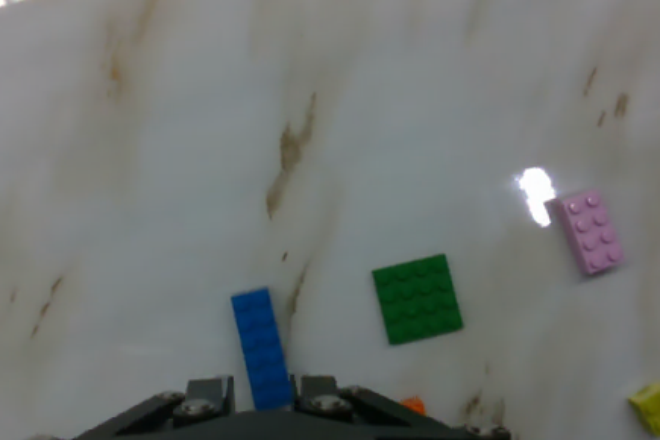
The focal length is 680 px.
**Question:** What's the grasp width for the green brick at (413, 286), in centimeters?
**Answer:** 3.2 cm

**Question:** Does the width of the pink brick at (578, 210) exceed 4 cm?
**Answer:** nope

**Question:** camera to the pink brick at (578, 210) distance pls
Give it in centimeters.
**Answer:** 28.6 cm

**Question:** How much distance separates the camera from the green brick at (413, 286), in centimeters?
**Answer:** 29.1 cm

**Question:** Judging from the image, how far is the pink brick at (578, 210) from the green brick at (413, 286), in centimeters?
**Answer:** 7.5 cm

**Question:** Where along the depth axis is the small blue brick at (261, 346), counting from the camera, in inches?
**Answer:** 11.1 in

